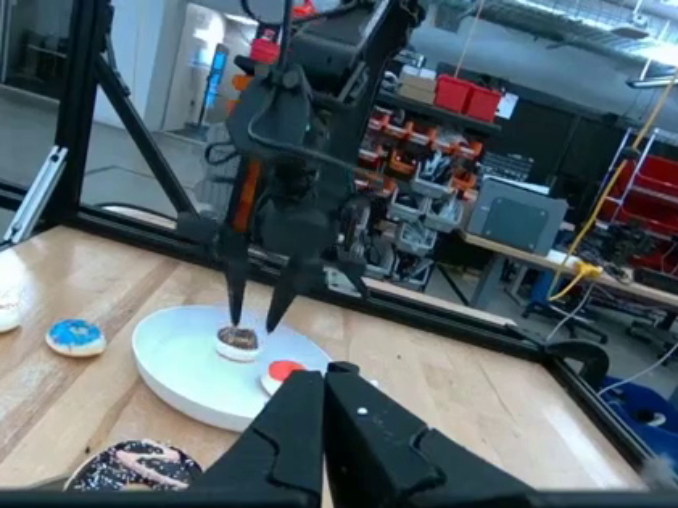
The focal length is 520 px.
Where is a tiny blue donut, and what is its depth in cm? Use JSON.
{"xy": [76, 339], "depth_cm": 44.4}
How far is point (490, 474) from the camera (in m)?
0.06
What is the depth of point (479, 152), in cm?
211.1
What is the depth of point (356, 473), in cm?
7.7
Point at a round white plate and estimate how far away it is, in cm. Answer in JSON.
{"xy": [208, 386], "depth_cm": 43.5}
